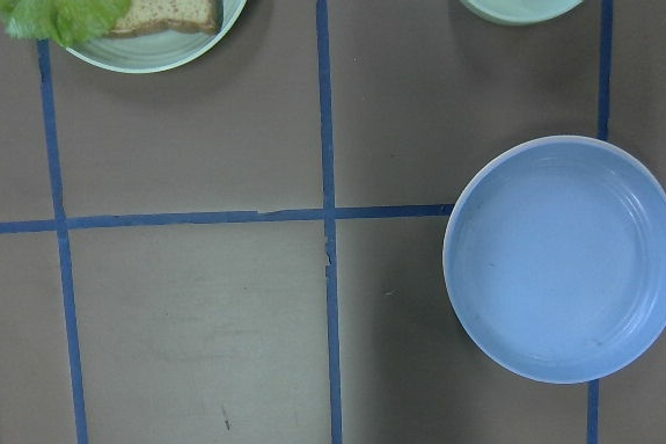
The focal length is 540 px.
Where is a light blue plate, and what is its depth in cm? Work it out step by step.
Pixel: (564, 254)
Opposite edges: (514, 149), (613, 371)
Apparent span = √((613 − 514)² + (371 − 149)²) = 243 px
Real span ≈ 20.9 cm
Distance from the camera = focal length × real span / apparent span = 540 × 20.9 / 243 = 46.4 cm
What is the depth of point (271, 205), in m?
0.474
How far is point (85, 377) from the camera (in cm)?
49.5
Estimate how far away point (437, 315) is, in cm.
48.7
